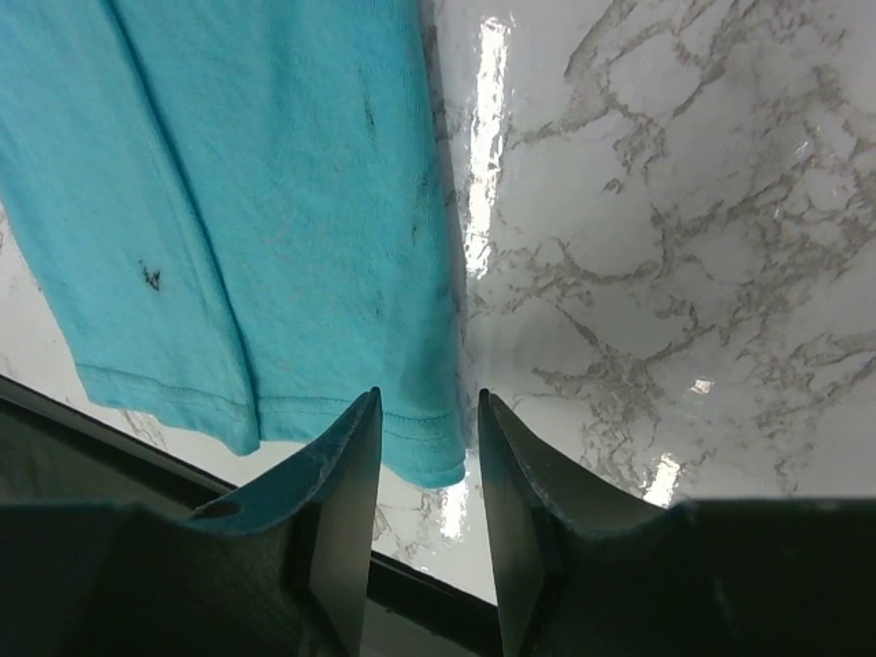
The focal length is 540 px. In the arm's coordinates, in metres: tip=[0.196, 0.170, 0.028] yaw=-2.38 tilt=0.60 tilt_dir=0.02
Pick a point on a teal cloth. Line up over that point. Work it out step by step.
Teal cloth: at (221, 178)
Going straight down, the gripper lands at: (448, 381)
Gap right in the picture: about -0.078 m
Gap up in the picture: about 0.053 m
Picture right, in the arm's axes = (cos(yaw), sin(yaw)) = (cos(-2.38), sin(-2.38)) = (-0.724, -0.690)
Picture up, in the arm's axes = (-sin(yaw), cos(yaw)) = (0.690, -0.724)
Move = gap right * picture right + gap up * picture up = -0.078 * (-0.724, -0.690) + 0.053 * (0.690, -0.724) = (0.093, 0.015) m
Target = tip + move = (0.196, 0.170) + (0.093, 0.015) = (0.289, 0.185) m
Length of the move = sqrt(0.093^2 + 0.015^2) = 0.094 m
Lined up already (within 0.02 m)? 0.094 >= 0.02, so no
